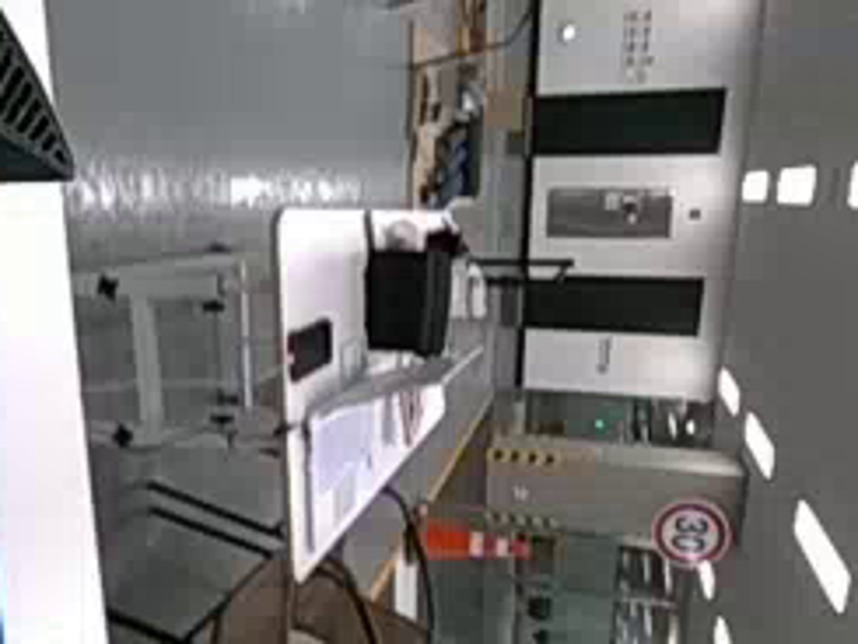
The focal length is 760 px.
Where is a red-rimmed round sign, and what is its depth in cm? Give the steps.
Pixel: (688, 530)
Endpoints: (653, 533), (730, 533)
Size in pixels = 730 − 653 = 77 px
Real size ≈ 45.7 cm
Depth = focal length × real size ÷ size in pixels = 760 × 45.7 ÷ 77 = 451.1 cm
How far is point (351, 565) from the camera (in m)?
4.098
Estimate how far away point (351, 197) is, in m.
3.606
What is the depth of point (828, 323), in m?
5.405
